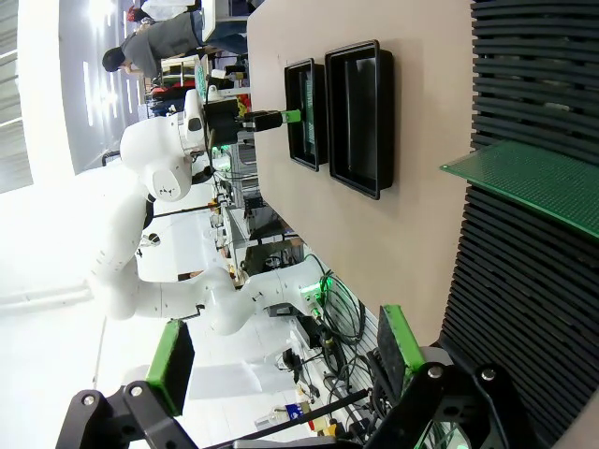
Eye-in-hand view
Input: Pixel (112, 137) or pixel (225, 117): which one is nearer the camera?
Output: pixel (225, 117)
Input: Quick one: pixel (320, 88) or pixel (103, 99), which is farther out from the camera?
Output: pixel (103, 99)
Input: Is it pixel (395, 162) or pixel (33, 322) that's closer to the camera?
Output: pixel (395, 162)
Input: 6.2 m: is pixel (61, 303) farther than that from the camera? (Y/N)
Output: N
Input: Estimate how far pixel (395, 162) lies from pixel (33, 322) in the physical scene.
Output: 4.67 m
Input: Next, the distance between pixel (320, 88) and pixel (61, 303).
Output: 4.62 m
